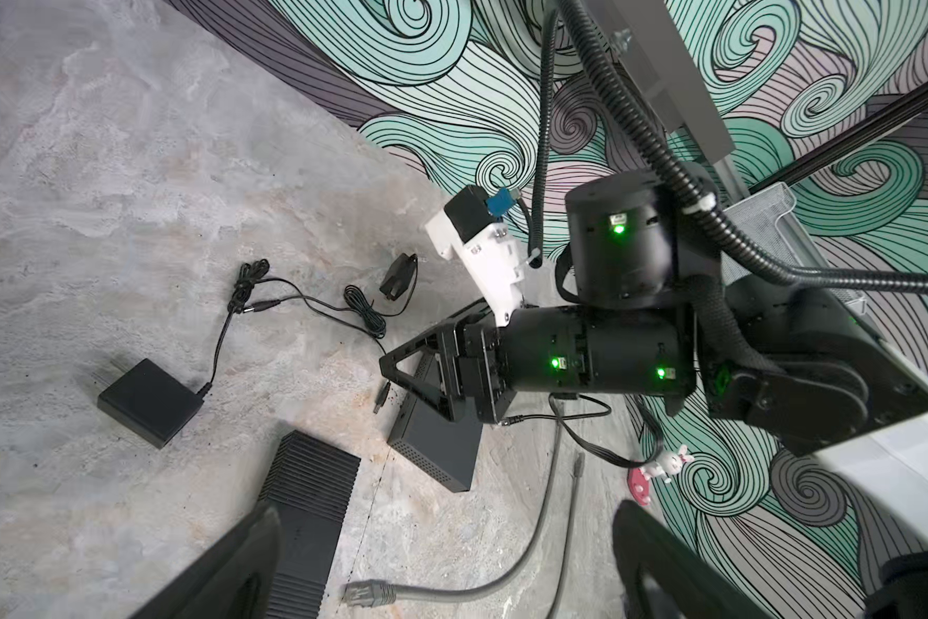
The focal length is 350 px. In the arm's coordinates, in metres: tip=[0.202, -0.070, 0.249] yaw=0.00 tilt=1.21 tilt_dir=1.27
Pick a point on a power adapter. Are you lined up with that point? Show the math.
Power adapter: pixel (148, 401)
Going straight down, the gripper lands at: (222, 566)
Gap right in the picture ~ -0.081 m
Gap up in the picture ~ 0.086 m
Picture right, in the arm's axes = (cos(yaw), sin(yaw)) = (cos(0.00), sin(0.00)) = (1.000, 0.000)
Picture up, in the arm's axes = (-sin(yaw), cos(yaw)) = (0.000, 1.000)
Move = gap right * picture right + gap up * picture up = -0.081 * (1.000, 0.000) + 0.086 * (0.000, 1.000) = (-0.081, 0.086) m
New position = tip + move = (0.202, -0.070) + (-0.081, 0.086) = (0.121, 0.016) m
Distance to move = sqrt((-0.081)**2 + 0.086**2) = 0.118 m
Lined up (within 0.02 m)? 0.118 >= 0.02, so no
